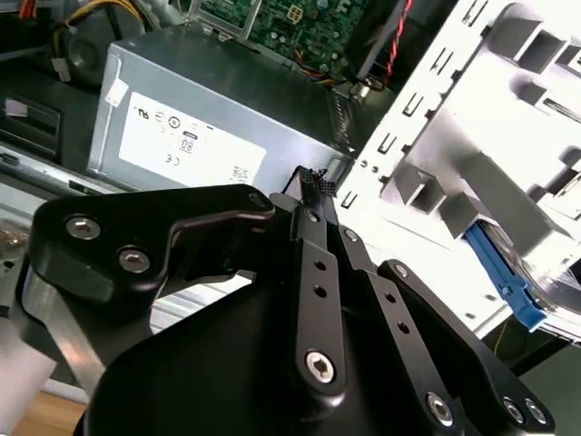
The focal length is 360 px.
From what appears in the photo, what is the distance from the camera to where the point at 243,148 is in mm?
203

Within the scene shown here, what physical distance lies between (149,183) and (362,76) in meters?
0.14

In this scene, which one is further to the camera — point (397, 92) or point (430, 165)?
point (430, 165)

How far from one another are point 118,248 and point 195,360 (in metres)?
0.03

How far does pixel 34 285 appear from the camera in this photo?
7.2 cm

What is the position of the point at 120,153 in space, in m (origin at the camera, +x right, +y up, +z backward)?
(-0.099, 0.036, -0.209)

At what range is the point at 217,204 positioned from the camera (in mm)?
100

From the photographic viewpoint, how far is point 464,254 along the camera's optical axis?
429 mm

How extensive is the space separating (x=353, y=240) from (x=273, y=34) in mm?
228

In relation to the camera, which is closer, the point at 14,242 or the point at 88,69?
the point at 88,69

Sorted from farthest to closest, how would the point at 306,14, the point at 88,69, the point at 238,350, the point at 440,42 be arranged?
the point at 88,69, the point at 306,14, the point at 440,42, the point at 238,350

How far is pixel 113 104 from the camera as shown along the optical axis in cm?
19.3

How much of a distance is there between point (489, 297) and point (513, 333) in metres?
1.39

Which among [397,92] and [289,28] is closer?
[397,92]

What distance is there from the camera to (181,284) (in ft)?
0.32

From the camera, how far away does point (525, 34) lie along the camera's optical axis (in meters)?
0.27

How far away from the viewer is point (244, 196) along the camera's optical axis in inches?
4.34

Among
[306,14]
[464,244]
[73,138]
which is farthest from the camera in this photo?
[464,244]

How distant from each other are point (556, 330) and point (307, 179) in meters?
0.25

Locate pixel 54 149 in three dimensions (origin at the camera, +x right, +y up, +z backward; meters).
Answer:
(-0.139, 0.039, -0.210)

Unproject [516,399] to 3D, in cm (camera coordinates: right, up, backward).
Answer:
(5.3, -4.3, -8.3)

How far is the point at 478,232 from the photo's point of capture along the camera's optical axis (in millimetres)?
347

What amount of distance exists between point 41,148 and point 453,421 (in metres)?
0.24
